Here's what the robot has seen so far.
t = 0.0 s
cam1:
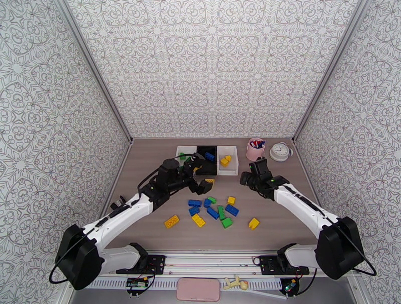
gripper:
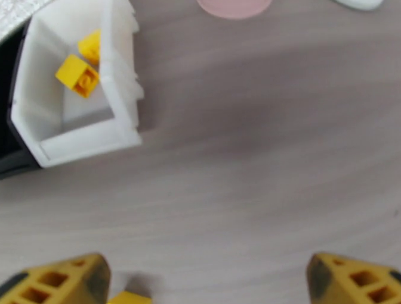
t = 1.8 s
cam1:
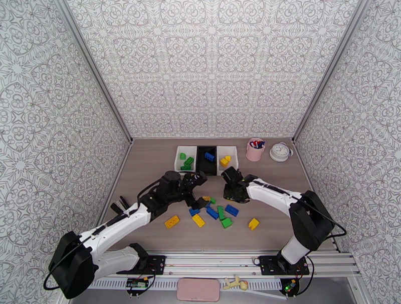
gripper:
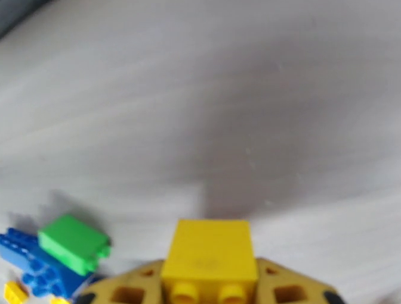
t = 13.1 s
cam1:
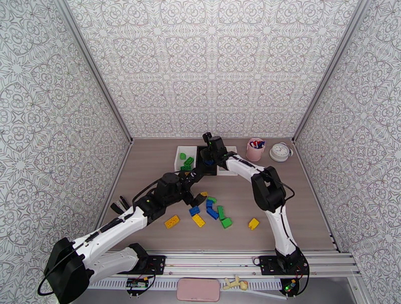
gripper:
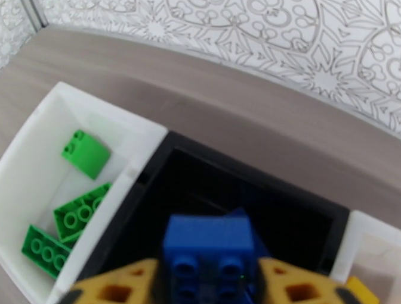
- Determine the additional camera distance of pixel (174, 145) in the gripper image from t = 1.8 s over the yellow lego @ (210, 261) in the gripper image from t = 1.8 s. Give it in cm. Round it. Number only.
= 5
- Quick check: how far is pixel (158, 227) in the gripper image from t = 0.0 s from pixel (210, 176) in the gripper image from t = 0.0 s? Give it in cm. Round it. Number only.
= 7
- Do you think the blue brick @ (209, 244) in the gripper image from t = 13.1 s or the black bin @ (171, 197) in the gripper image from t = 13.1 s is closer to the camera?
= blue brick
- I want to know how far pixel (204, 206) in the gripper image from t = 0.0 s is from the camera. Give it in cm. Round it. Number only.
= 21
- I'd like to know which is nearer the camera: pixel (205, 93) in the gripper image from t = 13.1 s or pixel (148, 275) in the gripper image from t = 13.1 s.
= pixel (148, 275) in the gripper image from t = 13.1 s
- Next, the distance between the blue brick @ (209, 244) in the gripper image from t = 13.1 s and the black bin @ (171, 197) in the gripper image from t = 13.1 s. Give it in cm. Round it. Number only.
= 9
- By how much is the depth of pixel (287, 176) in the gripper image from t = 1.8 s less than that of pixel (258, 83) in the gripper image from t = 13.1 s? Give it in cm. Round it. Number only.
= 15
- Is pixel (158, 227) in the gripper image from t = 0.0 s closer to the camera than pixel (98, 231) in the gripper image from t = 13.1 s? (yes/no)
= no
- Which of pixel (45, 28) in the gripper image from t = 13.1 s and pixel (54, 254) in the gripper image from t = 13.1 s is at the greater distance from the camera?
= pixel (45, 28) in the gripper image from t = 13.1 s
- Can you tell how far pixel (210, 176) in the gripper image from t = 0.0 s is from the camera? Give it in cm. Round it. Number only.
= 22
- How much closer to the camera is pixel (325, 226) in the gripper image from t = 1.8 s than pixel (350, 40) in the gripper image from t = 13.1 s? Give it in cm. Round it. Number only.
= 8
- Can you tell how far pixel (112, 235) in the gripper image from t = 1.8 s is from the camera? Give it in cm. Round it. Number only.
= 15
